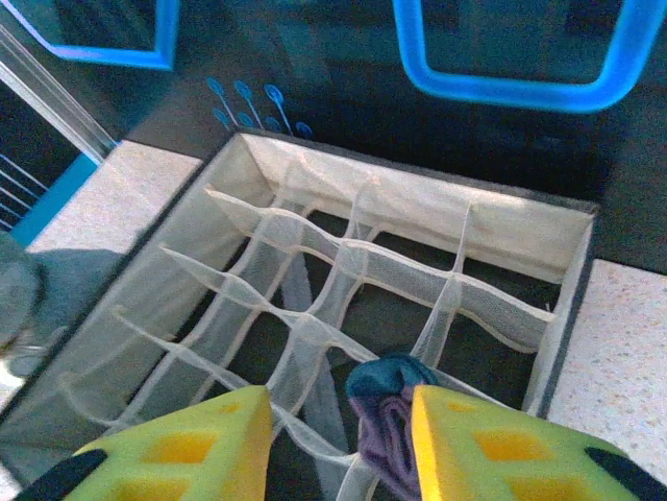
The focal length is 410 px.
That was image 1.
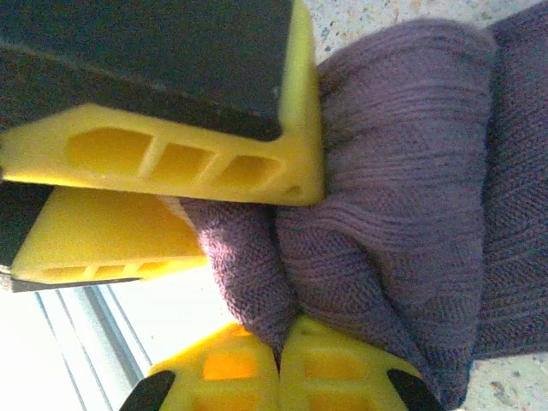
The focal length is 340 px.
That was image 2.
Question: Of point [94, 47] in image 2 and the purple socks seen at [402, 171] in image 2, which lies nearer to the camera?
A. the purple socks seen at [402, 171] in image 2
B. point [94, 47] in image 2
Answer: B.

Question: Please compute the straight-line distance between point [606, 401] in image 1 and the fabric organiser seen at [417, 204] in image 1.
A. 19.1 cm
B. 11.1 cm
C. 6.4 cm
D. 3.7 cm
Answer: A.

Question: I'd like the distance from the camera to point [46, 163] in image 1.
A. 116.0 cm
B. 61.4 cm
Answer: B.

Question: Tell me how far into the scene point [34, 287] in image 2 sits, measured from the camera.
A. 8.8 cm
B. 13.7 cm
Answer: A.

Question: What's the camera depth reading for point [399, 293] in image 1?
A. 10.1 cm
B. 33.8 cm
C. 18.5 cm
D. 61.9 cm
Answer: B.

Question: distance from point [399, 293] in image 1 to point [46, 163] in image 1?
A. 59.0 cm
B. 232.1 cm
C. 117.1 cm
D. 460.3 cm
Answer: A.

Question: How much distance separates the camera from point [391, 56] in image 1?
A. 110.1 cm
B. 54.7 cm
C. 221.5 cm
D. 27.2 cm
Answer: D.

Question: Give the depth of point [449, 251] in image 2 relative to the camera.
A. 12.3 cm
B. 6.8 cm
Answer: B.

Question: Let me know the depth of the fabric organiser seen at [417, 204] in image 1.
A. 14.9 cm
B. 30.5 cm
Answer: B.

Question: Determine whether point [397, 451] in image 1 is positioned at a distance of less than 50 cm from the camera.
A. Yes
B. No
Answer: A.

